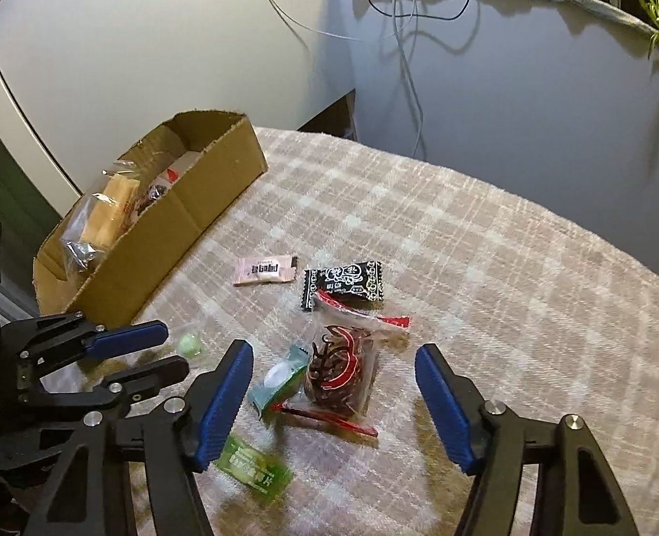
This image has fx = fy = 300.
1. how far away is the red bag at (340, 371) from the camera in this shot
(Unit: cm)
13.1 cm.
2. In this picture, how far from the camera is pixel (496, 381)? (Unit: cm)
13.8 cm.
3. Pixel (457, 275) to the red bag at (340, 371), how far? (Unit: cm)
10.1 cm.
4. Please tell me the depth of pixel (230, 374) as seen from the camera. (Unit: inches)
3.6 in.
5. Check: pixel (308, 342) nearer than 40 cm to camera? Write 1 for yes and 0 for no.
1
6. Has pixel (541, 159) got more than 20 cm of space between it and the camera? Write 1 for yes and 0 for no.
1
